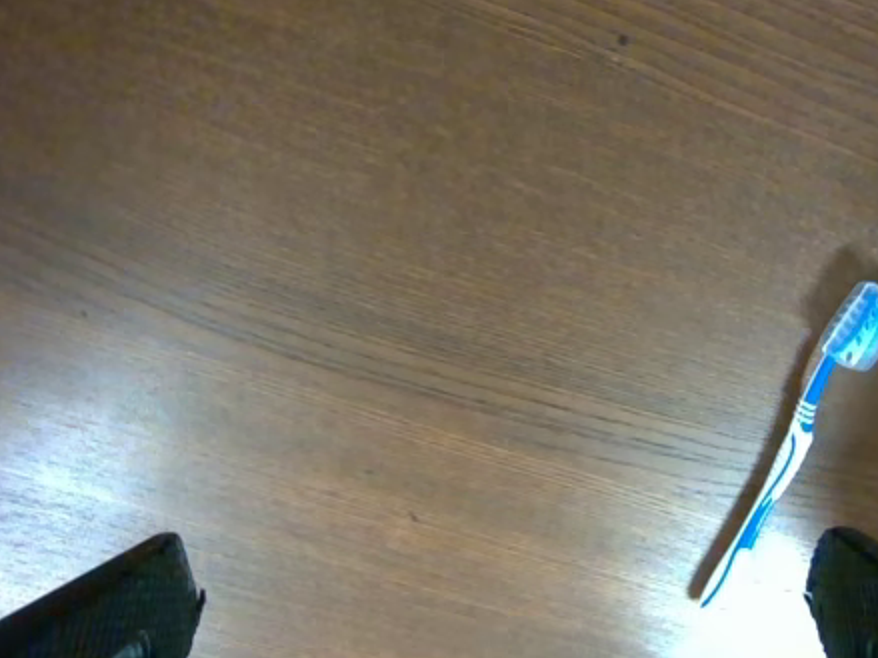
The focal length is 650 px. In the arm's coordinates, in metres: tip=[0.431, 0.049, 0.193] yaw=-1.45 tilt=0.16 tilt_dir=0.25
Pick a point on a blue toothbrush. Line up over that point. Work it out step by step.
Blue toothbrush: at (871, 317)
Where the gripper would land: (518, 278)
Error right in the image: about 0.151 m
Error up in the image: about -0.012 m
Image right, in the arm's axes = (cos(yaw), sin(yaw)) = (cos(-1.45), sin(-1.45)) = (0.121, -0.993)
Image up, in the arm's axes = (-sin(yaw), cos(yaw)) = (0.993, 0.121)
Move = error right * image right + error up * image up = 0.151 * (0.121, -0.993) + (-0.012) * (0.993, 0.121) = (0.006, -0.151) m
New position = tip + move = (0.431, 0.049) + (0.006, -0.151) = (0.437, -0.102) m
Distance to move = sqrt(0.006^2 + (-0.151)^2) = 0.151 m
Lined up already (within 0.02 m)? 0.151 >= 0.02, so no
